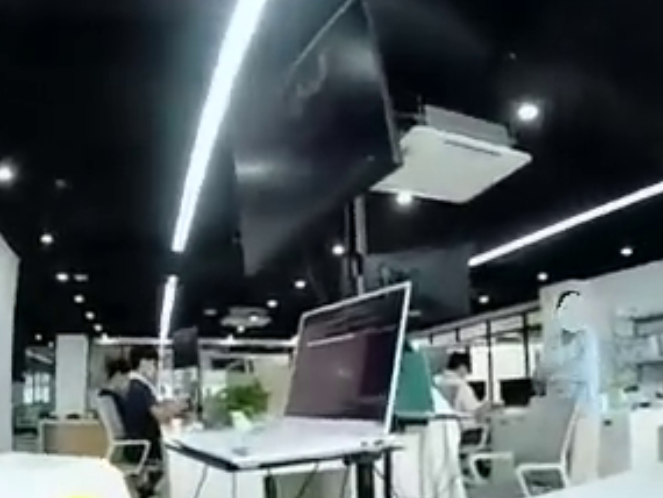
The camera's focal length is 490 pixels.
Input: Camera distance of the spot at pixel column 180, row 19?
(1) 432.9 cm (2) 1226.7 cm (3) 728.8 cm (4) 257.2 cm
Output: (4) 257.2 cm
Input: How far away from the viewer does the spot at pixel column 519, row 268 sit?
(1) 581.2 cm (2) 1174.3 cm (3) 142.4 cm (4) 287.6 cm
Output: (1) 581.2 cm
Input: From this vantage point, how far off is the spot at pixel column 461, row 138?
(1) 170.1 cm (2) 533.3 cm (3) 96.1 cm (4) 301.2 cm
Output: (4) 301.2 cm
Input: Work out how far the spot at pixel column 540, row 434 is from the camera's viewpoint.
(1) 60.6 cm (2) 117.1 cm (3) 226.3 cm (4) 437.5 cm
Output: (3) 226.3 cm
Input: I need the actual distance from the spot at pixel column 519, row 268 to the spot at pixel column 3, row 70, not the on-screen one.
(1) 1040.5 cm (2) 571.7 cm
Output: (2) 571.7 cm
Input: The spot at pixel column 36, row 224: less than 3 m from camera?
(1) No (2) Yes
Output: (1) No
